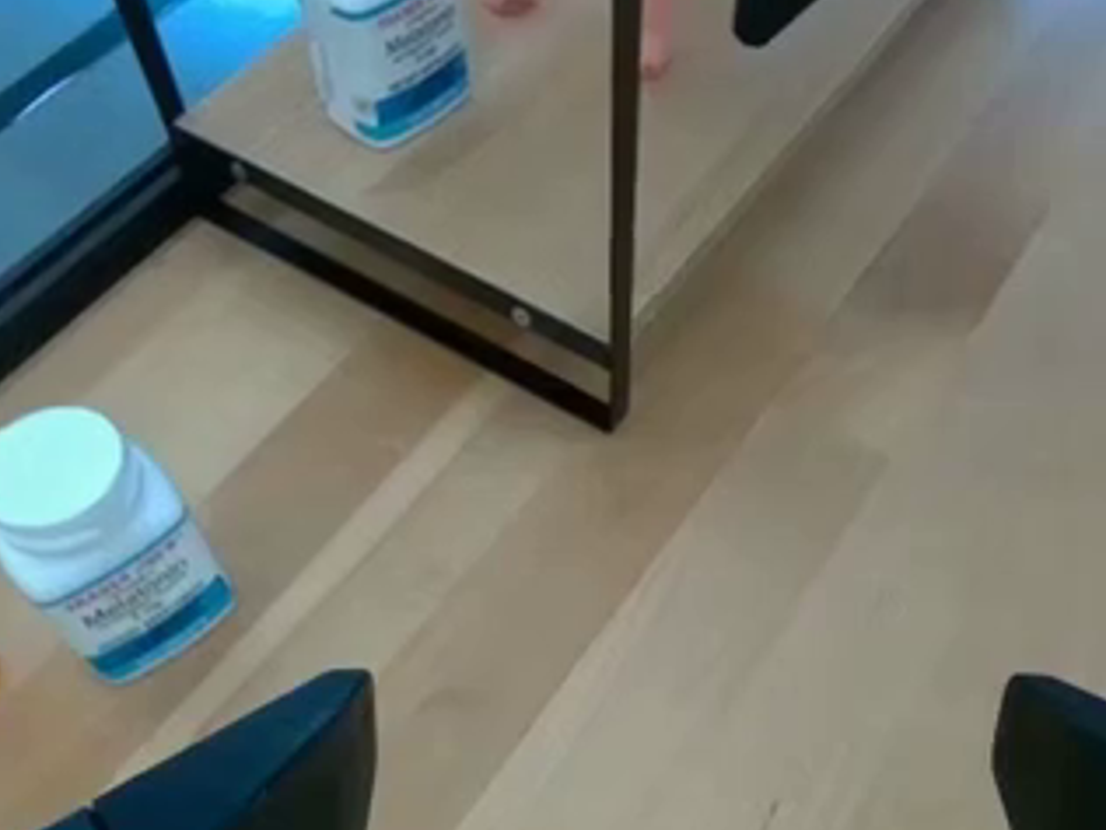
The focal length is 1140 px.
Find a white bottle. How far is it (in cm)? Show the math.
Position in the image: (386, 22)
Edges: (304, 31), (460, 8)
Apparent size = √((460 − 304)² + (31 − 8)²) = 158 px
Actual size ≈ 5.4 cm
Distance = focal length × actual size ÷ apparent size = 1140 × 5.4 ÷ 158 = 39.0 cm
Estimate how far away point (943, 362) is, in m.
0.418
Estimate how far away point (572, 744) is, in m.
0.343
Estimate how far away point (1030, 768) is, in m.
0.099
